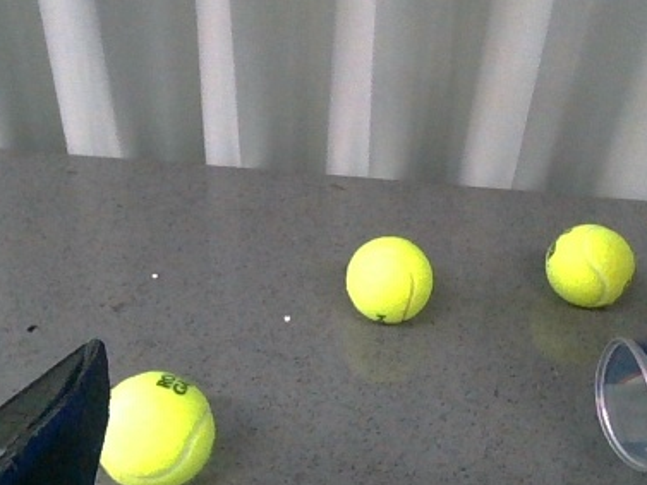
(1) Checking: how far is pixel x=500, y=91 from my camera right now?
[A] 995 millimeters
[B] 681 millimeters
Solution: [B] 681 millimeters
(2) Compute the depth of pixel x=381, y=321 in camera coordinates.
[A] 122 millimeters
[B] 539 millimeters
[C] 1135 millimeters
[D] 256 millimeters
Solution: [B] 539 millimeters
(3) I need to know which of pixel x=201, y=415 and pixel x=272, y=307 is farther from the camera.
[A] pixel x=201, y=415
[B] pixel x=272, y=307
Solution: [B] pixel x=272, y=307
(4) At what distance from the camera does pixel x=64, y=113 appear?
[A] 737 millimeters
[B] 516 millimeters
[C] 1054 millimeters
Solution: [A] 737 millimeters
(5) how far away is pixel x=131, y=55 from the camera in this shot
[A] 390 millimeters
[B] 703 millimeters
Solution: [B] 703 millimeters
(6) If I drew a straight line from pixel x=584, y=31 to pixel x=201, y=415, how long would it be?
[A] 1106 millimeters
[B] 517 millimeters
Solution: [B] 517 millimeters
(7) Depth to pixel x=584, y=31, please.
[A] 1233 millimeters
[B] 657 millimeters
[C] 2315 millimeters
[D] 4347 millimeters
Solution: [B] 657 millimeters
